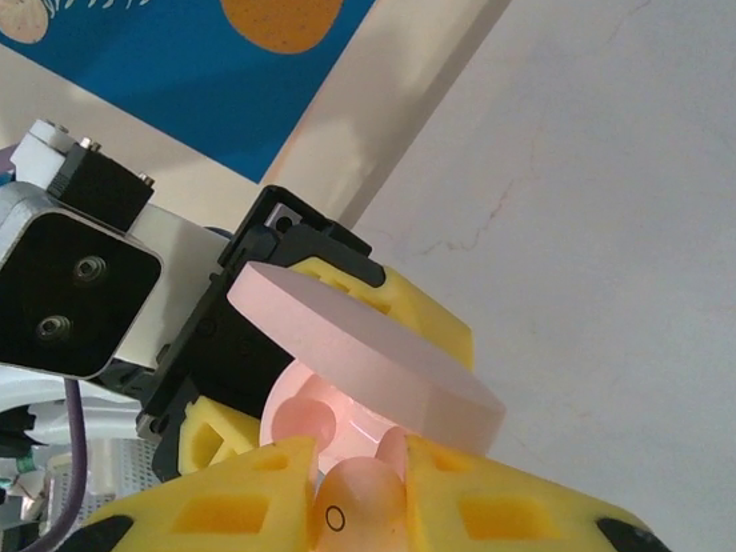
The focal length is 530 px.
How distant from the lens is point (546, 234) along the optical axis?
1.630ft

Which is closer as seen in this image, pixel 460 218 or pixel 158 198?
pixel 460 218

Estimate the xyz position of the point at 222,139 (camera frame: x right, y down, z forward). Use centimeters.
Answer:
(-18.3, -17.1, 64.8)

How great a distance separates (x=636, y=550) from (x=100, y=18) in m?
0.640

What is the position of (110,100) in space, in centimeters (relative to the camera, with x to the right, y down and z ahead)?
(-28.8, -19.6, 57.4)

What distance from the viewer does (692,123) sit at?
43.2cm

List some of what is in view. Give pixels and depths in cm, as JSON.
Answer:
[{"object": "pink earbud", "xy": [360, 531], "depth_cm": 8.4}]

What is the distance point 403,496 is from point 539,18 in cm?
65.2

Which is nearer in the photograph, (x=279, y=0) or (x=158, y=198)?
(x=279, y=0)

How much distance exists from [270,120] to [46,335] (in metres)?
0.574

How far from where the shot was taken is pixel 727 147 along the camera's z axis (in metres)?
0.405

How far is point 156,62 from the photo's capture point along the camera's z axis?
1.886 ft

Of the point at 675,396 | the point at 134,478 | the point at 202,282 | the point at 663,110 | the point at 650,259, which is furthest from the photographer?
the point at 134,478

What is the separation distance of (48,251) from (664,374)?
394 millimetres

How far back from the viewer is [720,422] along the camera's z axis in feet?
1.130

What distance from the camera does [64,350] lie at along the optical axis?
0.135m

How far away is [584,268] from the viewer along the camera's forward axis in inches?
17.90

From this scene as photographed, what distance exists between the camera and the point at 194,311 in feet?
0.560
